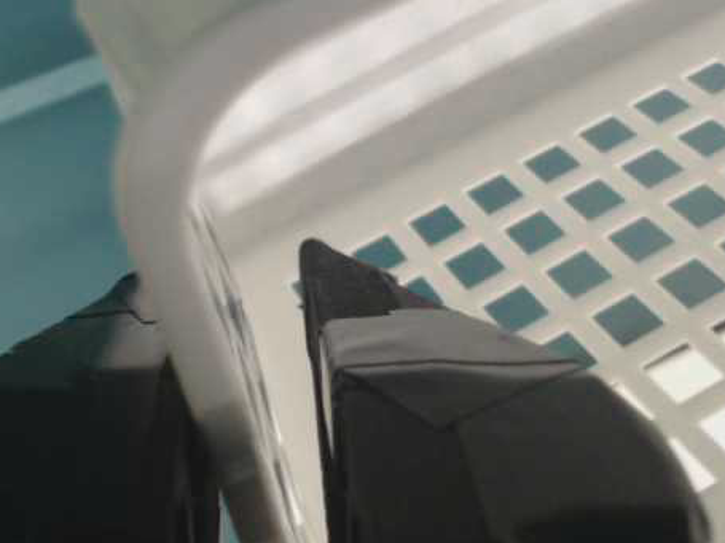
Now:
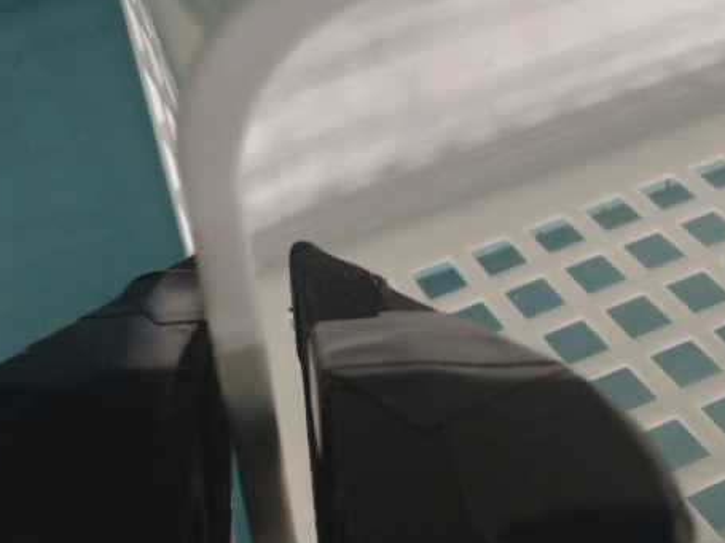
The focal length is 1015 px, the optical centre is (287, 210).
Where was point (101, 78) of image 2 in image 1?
out of view
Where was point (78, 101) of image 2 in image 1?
out of view
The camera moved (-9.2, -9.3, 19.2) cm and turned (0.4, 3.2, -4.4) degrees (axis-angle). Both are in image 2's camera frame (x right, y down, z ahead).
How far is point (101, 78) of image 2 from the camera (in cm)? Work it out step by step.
In image 1: out of view, so can't triangulate
Depth ≈ 21.6 cm
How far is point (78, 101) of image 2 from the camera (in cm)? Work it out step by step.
In image 1: out of view, so can't triangulate
Depth ≈ 21.6 cm
